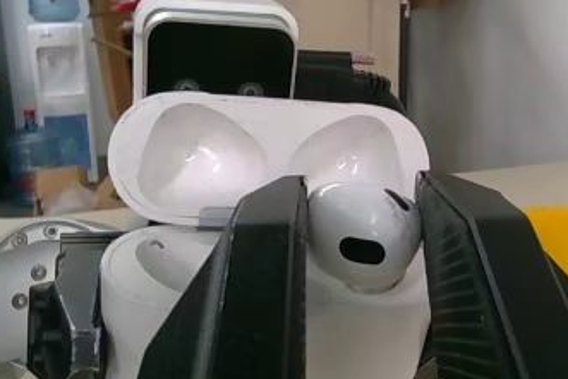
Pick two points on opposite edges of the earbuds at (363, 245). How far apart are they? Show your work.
True span: about 1.6 cm
Edges: (363, 182), (363, 292)
Span in the image = 292 - 182 = 110 px
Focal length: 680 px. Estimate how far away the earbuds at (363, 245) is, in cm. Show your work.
Distance from the camera = focal length * true span / span in the image = 680 * 1.6 / 110 = 9.9 cm
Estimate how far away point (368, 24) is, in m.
1.103
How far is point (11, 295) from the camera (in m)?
0.232
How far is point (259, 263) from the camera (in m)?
0.070
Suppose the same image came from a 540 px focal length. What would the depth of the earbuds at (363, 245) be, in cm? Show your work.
Distance from the camera = focal length * true span / span in the image = 540 * 1.6 / 110 = 7.9 cm
